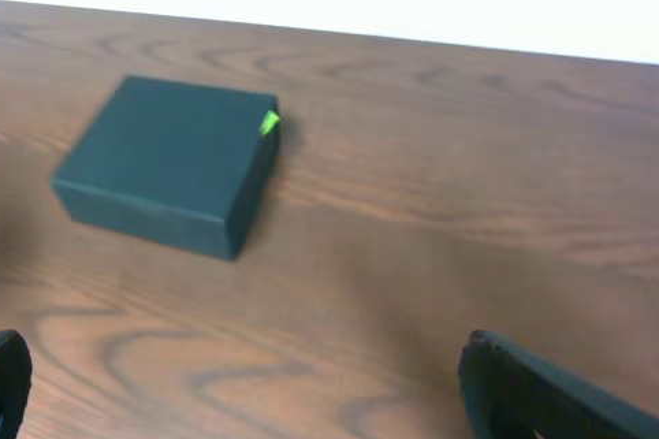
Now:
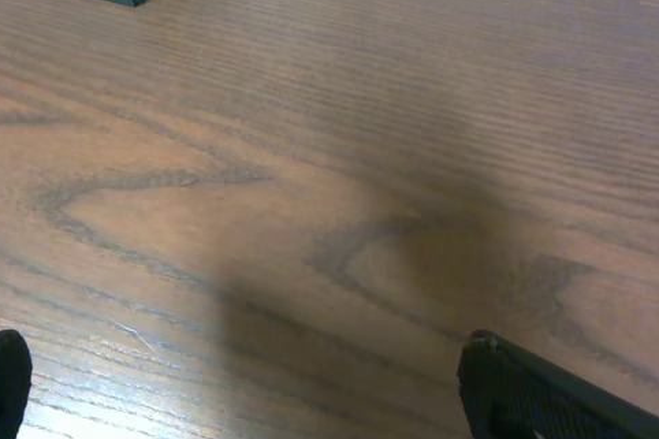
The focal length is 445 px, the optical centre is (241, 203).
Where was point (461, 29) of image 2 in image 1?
[420, 271]
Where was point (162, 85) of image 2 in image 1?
[249, 312]
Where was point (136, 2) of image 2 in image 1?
[232, 259]
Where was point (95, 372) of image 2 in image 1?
out of view
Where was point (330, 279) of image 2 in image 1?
[347, 432]
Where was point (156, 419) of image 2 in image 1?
out of view
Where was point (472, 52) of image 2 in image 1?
[427, 287]
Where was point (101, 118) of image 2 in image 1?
[217, 333]
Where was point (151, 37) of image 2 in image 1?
[242, 282]
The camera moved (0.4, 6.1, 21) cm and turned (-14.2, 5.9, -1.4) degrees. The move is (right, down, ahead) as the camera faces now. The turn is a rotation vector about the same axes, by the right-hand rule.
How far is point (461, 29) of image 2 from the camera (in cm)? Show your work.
Match in image 1: (420, 271)
Lens distortion: small
Corrected for the turn = (420, 271) rotated by (14.2, -5.9, 1.4) degrees = (367, 163)
Parallax in y = 163 - 29 = 134 px
Pixels from centre = 163 - 203 = -40 px
Depth = (focal length * move down - pixels from centre * move ahead) / parallax = (445 * 6.1 - (-40) * 21) / 134 = (2714.5 - (-840)) / 134 = 3554.5 / 134 = 26.5 cm
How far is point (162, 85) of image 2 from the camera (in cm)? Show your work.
Match in image 1: (249, 312)
Lens distortion: small
Corrected for the turn = (249, 312) rotated by (14.2, -5.9, 1.4) degrees = (202, 199)
Parallax in y = 199 - 85 = 114 px
Pixels from centre = 199 - 203 = -4 px
Depth = (focal length * move down - pixels from centre * move ahead) / parallax = (445 * 6.1 - (-4) * 21) / 114 = (2714.5 - (-84)) / 114 = 2798.5 / 114 = 24.5 cm
